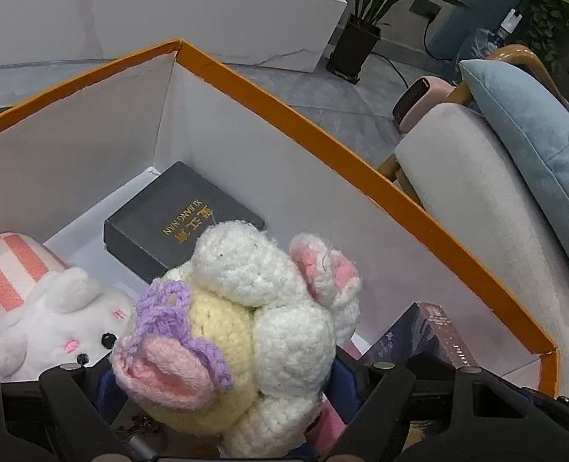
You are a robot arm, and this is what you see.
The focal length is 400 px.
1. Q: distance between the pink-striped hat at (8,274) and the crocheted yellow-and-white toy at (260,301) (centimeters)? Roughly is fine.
12
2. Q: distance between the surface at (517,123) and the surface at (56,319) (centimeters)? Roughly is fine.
62
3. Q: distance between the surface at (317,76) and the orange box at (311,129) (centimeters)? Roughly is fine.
123
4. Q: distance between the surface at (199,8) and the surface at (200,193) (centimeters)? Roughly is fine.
95
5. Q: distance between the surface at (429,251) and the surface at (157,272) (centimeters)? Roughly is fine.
15
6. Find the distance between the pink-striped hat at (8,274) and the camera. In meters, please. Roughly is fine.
0.15
